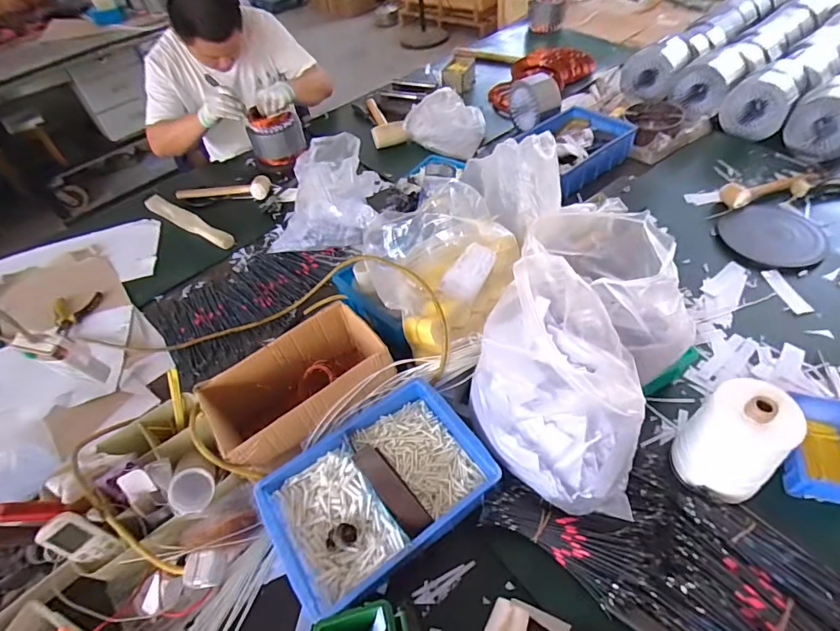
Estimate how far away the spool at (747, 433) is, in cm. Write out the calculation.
Endpoints: (781, 388), (695, 488)
Physical size: about 17.3 cm
Size in the image = sqrt((781 - 695)^2 + (488 - 388)^2) = 132 px
Focal length: about 460 px
Distance from the camera = focal length * physical size / size in the image = 460 * 17.3 / 132 = 60.3 cm
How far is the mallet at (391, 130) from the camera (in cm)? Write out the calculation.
Endpoints: (371, 97), (387, 148)
Physical size: about 16.3 cm
Size in the image = sqrt((387 - 371)^2 + (148 - 97)^2) = 53 px
Distance from the camera = focal length * physical size / size in the image = 460 * 16.3 / 53 = 141.5 cm
